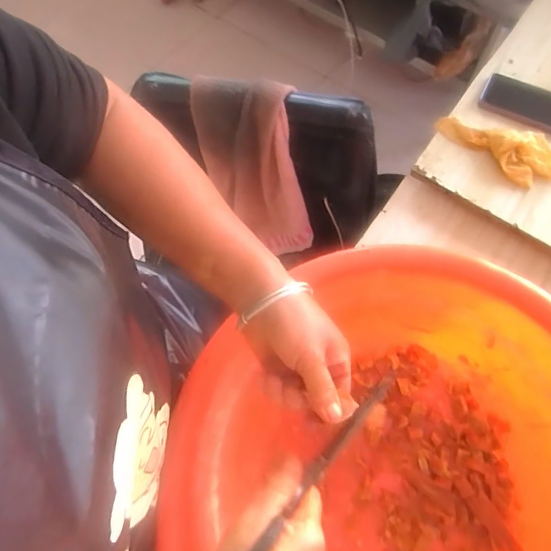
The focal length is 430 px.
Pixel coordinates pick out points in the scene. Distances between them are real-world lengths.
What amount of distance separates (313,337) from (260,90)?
47.3cm

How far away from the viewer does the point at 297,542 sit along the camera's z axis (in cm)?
31.5

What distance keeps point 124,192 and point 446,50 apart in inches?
48.71

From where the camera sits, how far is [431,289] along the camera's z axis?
18.65 inches

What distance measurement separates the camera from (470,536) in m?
0.497

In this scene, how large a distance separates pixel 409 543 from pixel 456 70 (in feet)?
4.351

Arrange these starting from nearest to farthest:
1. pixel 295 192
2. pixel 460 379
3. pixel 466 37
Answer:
pixel 460 379, pixel 295 192, pixel 466 37

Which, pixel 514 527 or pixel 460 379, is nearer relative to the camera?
pixel 514 527

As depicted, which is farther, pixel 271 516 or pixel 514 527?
pixel 514 527

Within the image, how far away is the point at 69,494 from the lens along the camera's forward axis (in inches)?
7.19

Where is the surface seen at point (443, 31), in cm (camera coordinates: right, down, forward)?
(48.7, -70.9, 119.1)

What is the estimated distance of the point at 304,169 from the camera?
744 millimetres

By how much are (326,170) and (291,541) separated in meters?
0.562

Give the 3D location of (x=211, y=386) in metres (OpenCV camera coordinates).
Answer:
(-0.060, 0.104, 0.426)

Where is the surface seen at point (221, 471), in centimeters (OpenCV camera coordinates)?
(-5.3, 19.7, 45.7)

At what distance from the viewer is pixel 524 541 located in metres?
0.472

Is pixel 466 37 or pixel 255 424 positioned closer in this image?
pixel 255 424

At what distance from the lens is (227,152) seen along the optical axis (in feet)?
2.374

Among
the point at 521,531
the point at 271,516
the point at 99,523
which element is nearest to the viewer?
the point at 99,523

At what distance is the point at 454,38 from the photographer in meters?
1.174

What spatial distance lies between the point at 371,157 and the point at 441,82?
1340 mm

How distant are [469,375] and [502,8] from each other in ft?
3.010

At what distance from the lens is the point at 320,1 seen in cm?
156.1
